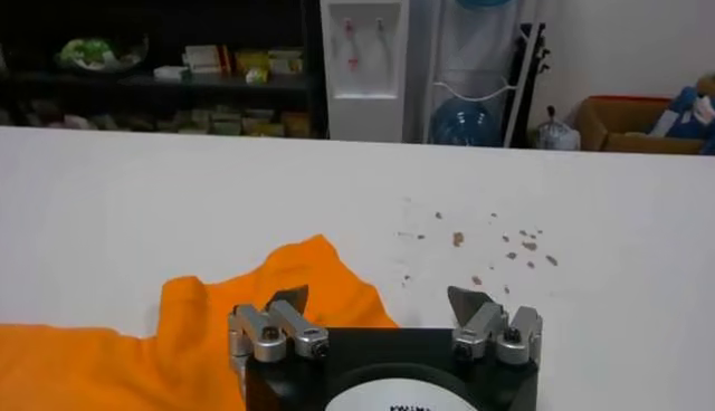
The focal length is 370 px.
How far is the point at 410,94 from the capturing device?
1.674m

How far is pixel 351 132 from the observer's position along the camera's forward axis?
4.842 feet

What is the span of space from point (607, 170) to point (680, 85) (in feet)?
5.540

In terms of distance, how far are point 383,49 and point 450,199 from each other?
3.593 feet

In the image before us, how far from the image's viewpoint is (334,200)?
1.111 ft

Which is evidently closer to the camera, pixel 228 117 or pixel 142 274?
pixel 142 274

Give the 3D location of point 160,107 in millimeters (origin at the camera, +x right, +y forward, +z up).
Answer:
(-988, 1806, 500)

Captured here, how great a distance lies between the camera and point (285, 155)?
402 millimetres

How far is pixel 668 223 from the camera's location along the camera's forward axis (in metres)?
0.304

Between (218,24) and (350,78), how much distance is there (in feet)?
2.284

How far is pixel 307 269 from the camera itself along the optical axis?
0.270 meters

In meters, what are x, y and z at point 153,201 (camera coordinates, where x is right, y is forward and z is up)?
(-0.193, 0.342, 0.007)

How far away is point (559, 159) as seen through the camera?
387 millimetres

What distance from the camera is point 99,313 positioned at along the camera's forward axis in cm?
24.5

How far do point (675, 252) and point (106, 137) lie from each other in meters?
0.583

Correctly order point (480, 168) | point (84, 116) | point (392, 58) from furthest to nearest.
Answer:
point (84, 116) → point (392, 58) → point (480, 168)

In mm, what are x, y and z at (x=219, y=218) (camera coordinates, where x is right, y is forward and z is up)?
(-123, 321, -8)

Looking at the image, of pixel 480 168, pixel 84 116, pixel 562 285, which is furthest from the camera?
pixel 84 116

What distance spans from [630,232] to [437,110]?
1.363 metres

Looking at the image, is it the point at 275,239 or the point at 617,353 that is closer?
the point at 617,353

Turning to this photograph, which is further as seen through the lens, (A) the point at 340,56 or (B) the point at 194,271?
(A) the point at 340,56

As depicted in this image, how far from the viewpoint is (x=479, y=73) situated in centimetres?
161.3

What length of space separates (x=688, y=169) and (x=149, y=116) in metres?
2.064
